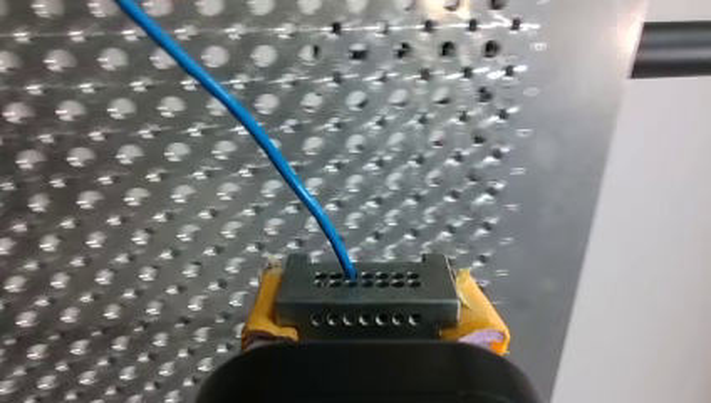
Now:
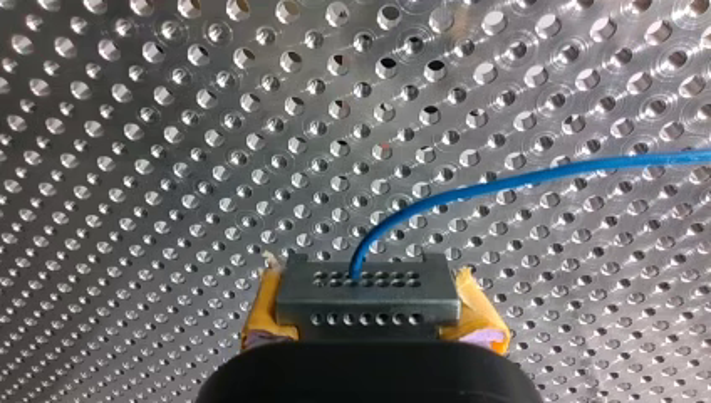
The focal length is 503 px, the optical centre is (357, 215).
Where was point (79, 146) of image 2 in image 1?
out of view
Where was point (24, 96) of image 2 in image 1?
out of view
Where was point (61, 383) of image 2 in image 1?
out of view
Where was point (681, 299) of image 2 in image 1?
out of view
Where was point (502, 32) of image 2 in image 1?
out of view
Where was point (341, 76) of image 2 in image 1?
out of view
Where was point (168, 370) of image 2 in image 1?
out of view
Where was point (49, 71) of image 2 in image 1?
out of view
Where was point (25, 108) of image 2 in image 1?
out of view
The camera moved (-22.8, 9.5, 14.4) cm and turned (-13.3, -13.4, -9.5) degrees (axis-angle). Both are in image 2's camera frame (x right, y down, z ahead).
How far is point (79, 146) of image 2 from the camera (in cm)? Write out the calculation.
Same point in image 1: out of view, so can't triangulate
Depth ≈ 25.4 cm
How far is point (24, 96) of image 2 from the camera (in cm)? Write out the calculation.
Same point in image 1: out of view, so can't triangulate
Depth ≈ 23.9 cm
